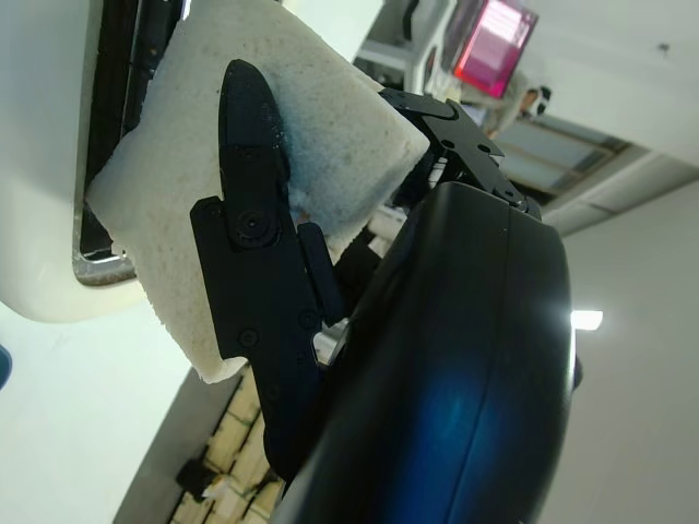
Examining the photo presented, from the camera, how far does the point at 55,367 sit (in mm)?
330

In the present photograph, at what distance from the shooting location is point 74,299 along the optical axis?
0.450 ft

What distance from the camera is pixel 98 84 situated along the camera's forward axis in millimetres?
113

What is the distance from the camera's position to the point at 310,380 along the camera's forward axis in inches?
2.80

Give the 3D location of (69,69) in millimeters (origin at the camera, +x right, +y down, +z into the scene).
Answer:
(-85, -59, 101)

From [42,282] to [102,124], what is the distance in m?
0.06

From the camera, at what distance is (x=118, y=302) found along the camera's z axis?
158mm

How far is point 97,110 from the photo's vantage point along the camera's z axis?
117 millimetres

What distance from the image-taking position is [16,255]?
0.11m

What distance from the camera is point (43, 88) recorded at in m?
0.10

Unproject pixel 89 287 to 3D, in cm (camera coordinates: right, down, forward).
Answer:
(-10.7, 1.3, 14.0)

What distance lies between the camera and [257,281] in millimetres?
75

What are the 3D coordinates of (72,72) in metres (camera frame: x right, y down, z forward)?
(-0.085, -0.059, 0.102)

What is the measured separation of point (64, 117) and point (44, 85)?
11mm
